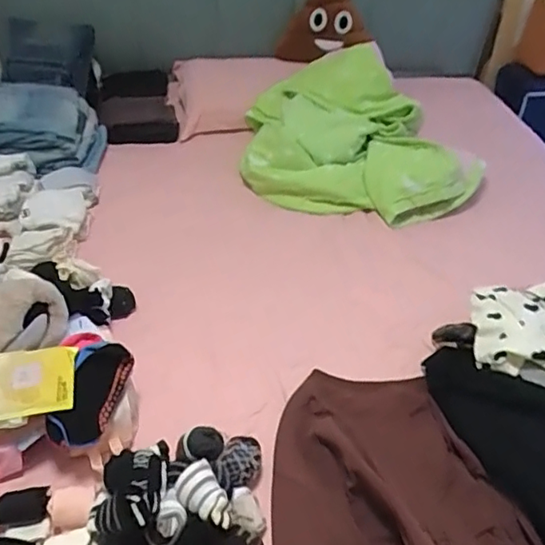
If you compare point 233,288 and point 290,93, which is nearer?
point 233,288

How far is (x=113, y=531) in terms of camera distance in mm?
723

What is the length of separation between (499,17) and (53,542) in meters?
2.30

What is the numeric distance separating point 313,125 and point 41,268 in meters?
0.84

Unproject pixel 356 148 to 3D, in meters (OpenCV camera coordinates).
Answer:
(0.228, -0.335, 1.474)

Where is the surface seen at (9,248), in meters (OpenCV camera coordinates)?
(-0.593, -0.053, 1.234)

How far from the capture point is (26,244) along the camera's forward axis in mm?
1241

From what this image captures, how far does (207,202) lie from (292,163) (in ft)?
0.85

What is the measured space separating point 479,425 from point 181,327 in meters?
0.58

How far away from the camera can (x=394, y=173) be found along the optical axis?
1.38 metres

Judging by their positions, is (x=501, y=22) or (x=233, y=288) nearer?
(x=233, y=288)

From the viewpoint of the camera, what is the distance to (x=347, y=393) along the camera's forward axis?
1.01 metres

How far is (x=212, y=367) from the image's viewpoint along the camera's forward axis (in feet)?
3.43

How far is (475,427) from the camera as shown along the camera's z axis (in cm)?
91.4

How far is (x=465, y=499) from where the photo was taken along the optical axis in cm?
84.2

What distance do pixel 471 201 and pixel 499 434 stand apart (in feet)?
2.54

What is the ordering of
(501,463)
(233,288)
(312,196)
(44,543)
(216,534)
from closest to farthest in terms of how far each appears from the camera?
(216,534) < (44,543) < (501,463) < (233,288) < (312,196)

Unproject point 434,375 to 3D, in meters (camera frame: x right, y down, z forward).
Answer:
(0.301, 0.192, 1.015)

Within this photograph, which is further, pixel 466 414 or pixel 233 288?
pixel 233 288

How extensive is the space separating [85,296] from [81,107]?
0.80 m

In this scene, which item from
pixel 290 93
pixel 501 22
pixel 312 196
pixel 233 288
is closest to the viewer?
pixel 233 288

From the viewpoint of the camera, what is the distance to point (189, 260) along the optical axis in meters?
1.28

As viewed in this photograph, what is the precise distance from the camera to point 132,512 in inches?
28.02
